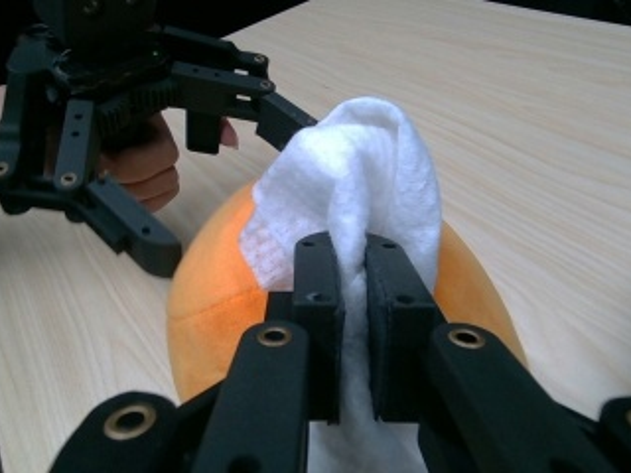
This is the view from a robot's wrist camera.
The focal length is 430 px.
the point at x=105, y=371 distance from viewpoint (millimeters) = 231
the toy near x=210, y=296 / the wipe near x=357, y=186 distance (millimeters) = 45
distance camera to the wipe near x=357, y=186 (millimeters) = 99
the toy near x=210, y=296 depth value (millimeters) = 105
